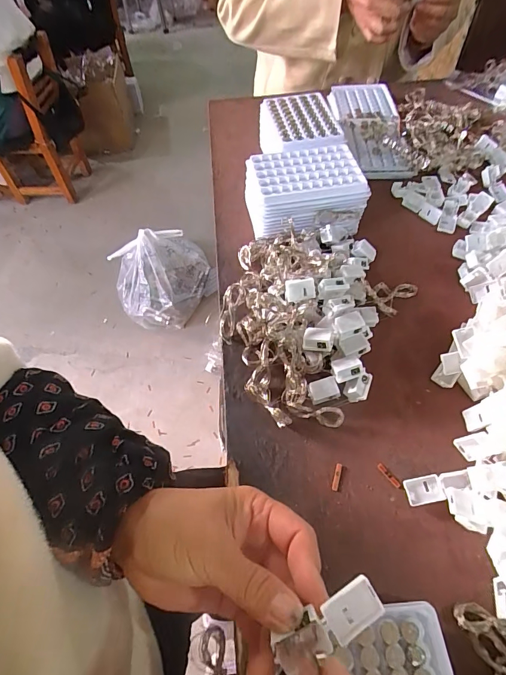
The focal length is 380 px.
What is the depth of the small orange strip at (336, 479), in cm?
31.4
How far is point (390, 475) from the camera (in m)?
0.312
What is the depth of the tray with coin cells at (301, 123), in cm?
52.0
